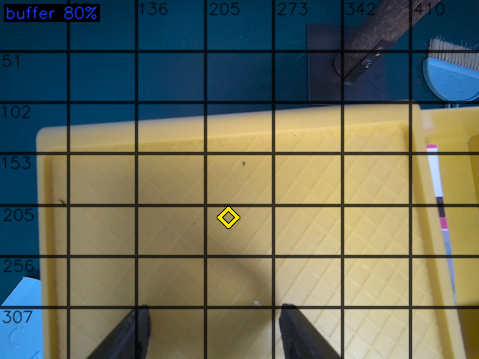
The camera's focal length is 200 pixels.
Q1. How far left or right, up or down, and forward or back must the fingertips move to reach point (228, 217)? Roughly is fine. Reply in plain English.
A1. 6mm to the right, 28mm up and 22mm forward, relative to the hand.

